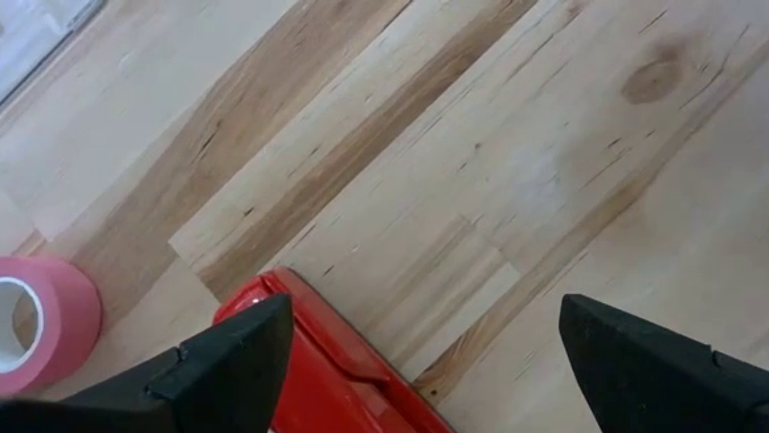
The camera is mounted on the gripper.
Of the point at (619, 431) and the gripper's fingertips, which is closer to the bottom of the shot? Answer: The point at (619, 431)
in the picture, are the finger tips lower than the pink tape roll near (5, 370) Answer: No
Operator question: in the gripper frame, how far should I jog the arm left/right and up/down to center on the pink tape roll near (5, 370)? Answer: 18.0 centimeters to the left / 6.3 centimeters down
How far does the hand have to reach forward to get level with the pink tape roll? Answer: Around 6.1 centimeters
